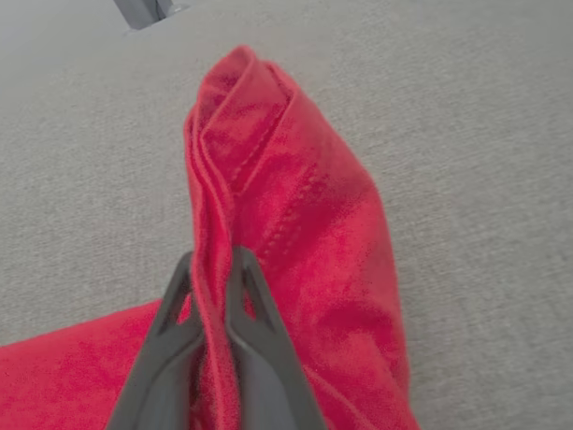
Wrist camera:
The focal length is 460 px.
Is the distance from the camera to point (24, 249) smaller than the distance from the camera to point (65, 404)? (yes/no)

no

what depth is the grey desk seen at (548, 127) at
Give it in cm. Number only.

19.8

the depth at point (441, 170)? Give it in cm. Number only.

19.6

Depth-wise, which is further back, point (414, 288) or point (161, 200)?

point (161, 200)

How far is point (572, 168) from me, looking through this camera? Give it in cm. Number only.

18.5

How far does the camera sit from point (549, 272)? Give it in cm. Number only.

16.5

How far off is the grey desk seen at (548, 127) from point (441, 170)? Give it in cm. Number only.

4.4

